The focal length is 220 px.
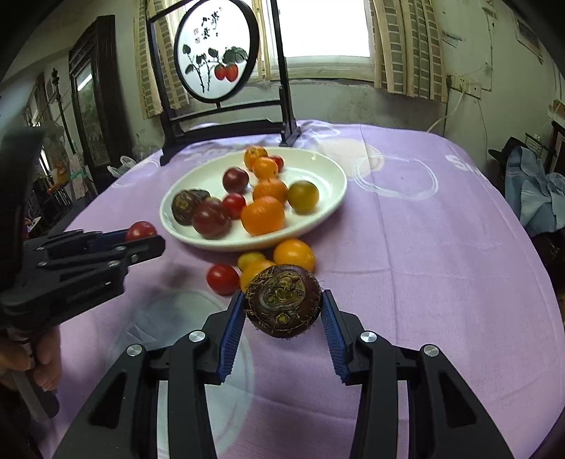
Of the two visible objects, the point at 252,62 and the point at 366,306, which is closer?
the point at 366,306

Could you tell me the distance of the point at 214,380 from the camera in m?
0.061

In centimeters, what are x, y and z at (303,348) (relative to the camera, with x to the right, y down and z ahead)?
(1.5, 8.3, 15.2)

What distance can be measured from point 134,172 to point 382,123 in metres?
1.065

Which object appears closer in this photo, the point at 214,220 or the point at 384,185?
the point at 214,220

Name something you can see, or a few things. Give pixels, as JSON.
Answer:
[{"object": "brown water chestnut", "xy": [282, 303]}]

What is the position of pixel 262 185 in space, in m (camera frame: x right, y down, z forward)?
(-0.026, -0.067, 0.258)

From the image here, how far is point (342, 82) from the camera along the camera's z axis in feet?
2.629

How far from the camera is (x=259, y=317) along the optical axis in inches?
4.05

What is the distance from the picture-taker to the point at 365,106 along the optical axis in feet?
2.797

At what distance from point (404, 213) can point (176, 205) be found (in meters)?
0.288

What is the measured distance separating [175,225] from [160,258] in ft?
0.152

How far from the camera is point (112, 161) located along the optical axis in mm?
1143

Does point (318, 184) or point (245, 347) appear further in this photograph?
point (318, 184)

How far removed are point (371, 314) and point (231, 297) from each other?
0.412 feet

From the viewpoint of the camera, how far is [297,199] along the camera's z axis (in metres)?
0.244

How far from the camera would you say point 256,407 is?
120 mm

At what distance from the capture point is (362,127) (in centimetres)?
47.7
